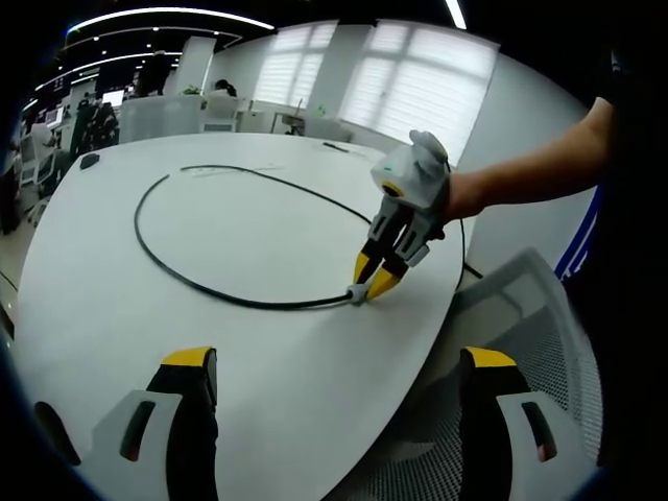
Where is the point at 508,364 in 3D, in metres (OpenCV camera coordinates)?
(0.077, 0.050, 0.067)

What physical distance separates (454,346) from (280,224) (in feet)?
1.15

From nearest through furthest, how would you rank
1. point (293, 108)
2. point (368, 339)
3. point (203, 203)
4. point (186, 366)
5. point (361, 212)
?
point (186, 366) → point (368, 339) → point (203, 203) → point (361, 212) → point (293, 108)

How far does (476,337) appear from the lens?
0.901ft

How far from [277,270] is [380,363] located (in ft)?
0.56

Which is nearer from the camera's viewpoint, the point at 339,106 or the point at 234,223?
the point at 234,223

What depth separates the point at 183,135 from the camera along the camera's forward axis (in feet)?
2.45

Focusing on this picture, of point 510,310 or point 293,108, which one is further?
point 293,108

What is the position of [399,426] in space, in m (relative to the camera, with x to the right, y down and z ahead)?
(0.062, 0.173, 0.164)

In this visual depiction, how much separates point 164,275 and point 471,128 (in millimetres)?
2704

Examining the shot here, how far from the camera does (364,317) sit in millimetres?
265

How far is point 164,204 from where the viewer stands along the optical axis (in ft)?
1.02

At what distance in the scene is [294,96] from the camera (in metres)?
3.06

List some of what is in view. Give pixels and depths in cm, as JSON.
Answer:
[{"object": "gland", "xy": [357, 295], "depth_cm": 27.4}]

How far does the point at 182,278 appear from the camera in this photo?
0.702ft

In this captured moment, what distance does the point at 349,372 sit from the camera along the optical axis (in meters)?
0.20

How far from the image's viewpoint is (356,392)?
18.1cm

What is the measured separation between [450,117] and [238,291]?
267.8 centimetres
